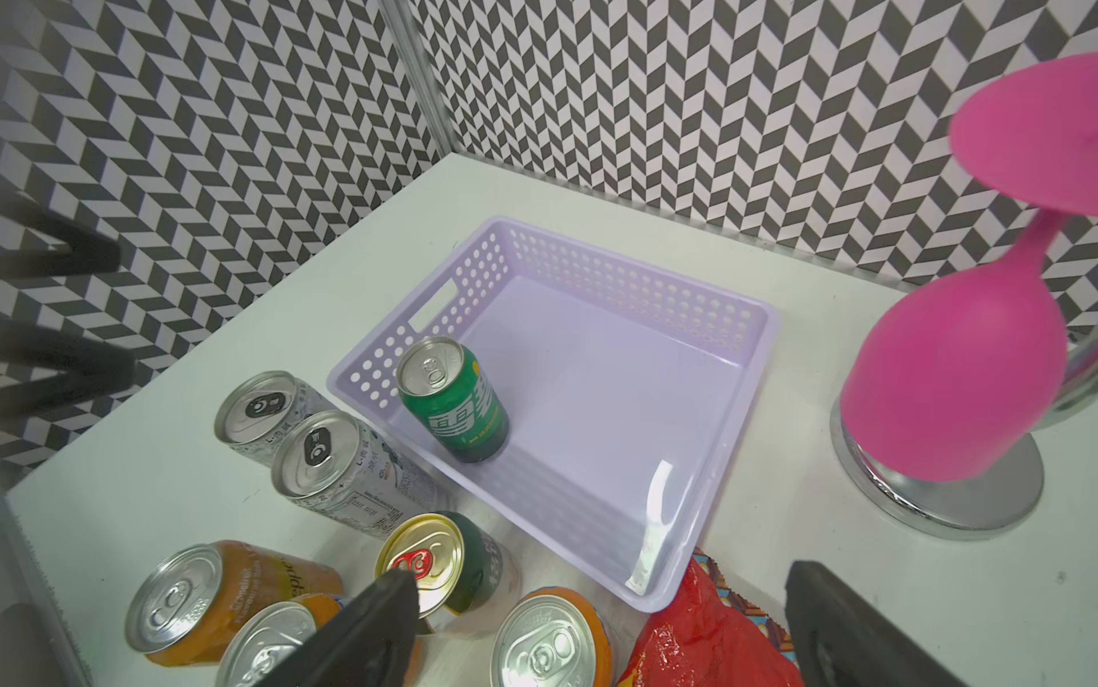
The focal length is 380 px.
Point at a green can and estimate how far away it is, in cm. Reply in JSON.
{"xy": [448, 394], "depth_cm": 29.4}
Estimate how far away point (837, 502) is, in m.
0.321
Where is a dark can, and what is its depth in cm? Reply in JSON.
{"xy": [463, 568], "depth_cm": 22.3}
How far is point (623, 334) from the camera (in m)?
0.428
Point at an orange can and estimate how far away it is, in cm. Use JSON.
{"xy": [203, 592], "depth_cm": 22.5}
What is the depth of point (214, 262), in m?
0.553
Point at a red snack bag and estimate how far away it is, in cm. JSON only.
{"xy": [699, 645], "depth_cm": 24.5}
